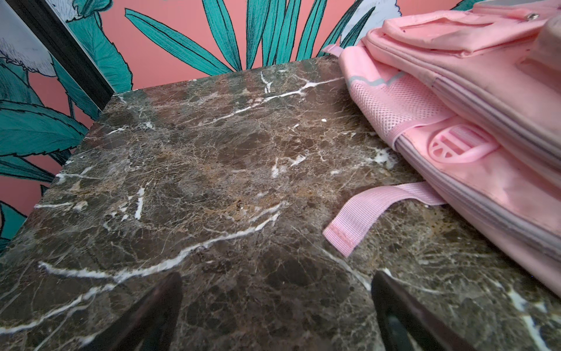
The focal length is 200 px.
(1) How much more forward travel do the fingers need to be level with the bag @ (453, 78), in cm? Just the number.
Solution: 12.2
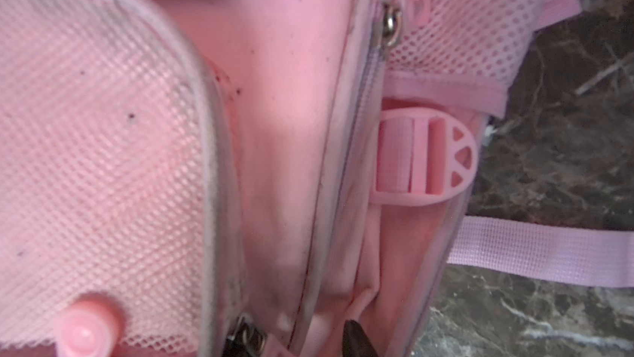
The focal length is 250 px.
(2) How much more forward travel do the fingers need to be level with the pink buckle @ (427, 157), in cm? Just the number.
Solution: 1.9
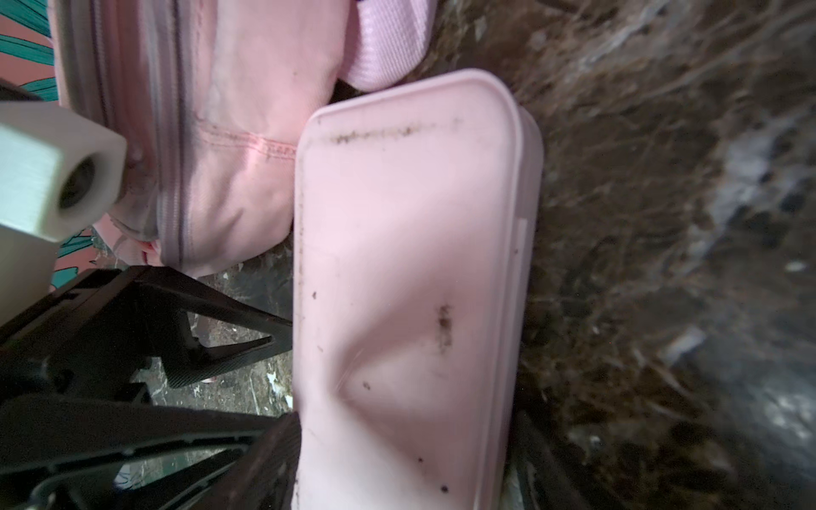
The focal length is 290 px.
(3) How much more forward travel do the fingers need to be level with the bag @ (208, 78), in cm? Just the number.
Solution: 5.4
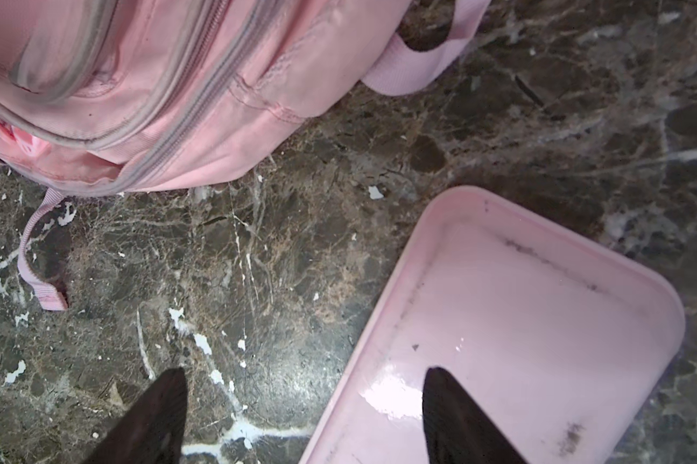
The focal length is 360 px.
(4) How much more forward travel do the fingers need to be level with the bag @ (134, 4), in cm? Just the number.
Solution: 11.5
